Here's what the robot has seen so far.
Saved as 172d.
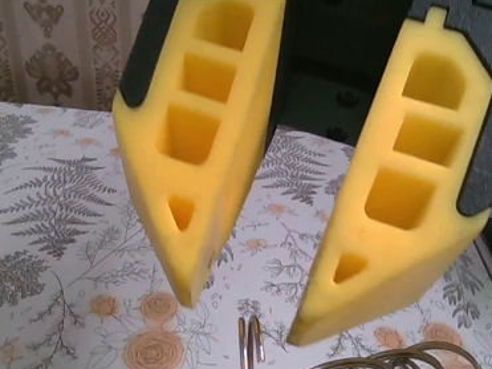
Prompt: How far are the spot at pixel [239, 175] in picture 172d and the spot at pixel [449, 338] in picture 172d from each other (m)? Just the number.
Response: 0.31

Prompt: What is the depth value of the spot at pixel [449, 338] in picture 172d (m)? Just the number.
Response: 0.36

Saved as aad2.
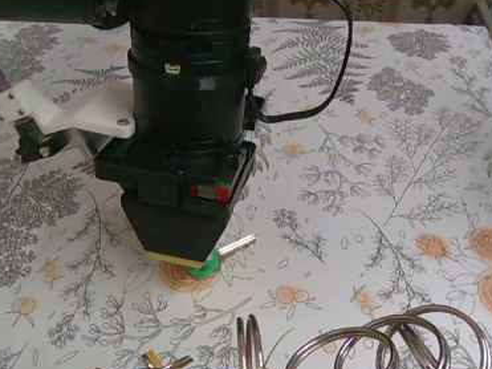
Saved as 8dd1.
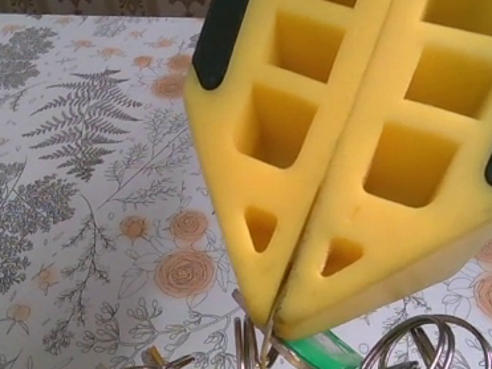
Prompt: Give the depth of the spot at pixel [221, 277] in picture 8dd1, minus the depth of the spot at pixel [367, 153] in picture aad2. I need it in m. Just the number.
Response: -0.08

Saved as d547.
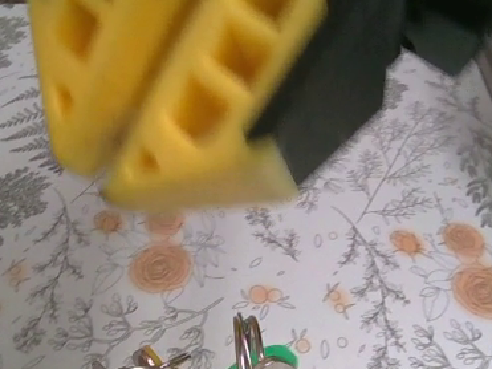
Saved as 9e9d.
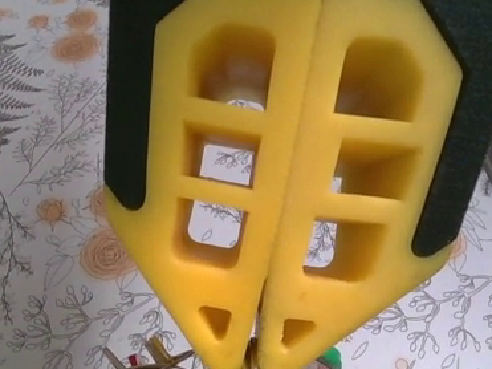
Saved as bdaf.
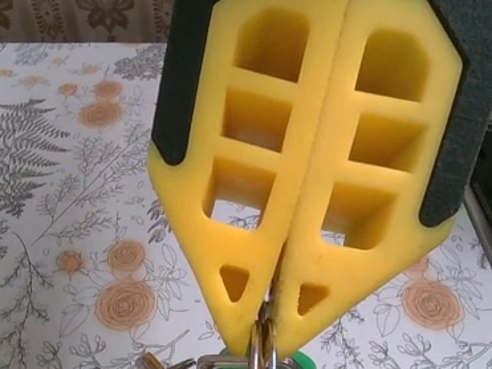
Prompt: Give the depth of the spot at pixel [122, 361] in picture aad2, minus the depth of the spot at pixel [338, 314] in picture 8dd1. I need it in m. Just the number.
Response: 0.21

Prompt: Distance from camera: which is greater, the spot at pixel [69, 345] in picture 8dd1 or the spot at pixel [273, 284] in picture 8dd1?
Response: spot at pixel [69, 345] in picture 8dd1

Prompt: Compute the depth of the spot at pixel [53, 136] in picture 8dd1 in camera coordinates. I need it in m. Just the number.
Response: 0.44

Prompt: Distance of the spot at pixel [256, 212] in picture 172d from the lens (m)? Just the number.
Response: 0.48

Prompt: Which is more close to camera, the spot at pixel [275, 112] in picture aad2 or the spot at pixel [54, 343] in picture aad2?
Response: spot at pixel [54, 343] in picture aad2

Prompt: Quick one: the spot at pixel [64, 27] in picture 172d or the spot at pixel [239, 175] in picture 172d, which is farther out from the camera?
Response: spot at pixel [64, 27] in picture 172d

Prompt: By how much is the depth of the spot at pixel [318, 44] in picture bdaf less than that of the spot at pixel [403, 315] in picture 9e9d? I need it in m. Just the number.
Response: 0.21

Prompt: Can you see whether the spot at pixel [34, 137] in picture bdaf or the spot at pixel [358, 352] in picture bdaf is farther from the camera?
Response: spot at pixel [34, 137] in picture bdaf

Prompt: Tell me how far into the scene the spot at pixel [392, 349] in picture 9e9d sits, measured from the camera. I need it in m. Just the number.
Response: 0.28

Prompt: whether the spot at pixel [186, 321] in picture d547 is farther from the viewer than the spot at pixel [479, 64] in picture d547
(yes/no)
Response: No.

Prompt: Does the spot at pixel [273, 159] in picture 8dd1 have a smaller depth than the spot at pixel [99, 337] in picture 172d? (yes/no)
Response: Yes.

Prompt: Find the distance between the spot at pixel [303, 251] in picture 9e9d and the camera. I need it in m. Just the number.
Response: 0.08

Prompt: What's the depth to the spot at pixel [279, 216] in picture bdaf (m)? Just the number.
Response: 0.08

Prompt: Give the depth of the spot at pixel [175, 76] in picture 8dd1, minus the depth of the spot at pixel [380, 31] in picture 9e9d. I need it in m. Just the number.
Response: 0.44

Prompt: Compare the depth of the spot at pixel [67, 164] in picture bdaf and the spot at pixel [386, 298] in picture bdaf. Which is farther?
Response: spot at pixel [67, 164] in picture bdaf

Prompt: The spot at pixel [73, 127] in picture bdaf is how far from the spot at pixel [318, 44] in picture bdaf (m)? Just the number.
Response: 0.42

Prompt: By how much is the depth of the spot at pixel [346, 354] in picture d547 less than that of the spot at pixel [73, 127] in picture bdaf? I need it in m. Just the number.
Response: 0.19

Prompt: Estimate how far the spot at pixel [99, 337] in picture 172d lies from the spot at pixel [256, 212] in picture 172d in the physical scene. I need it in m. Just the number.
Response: 0.19

